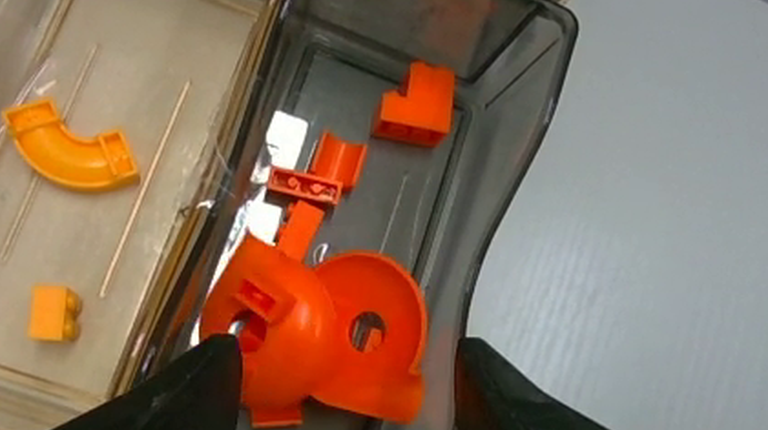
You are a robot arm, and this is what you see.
(1) How deep is the orange lego at pixel (x=413, y=113) relative to the fingertips, in the gripper's pointing direction (cm)? No need to be exact.
Solution: 11
(2) From the wrist camera, does the orange lego at pixel (x=413, y=113) show up left or right of the gripper?
Solution: right
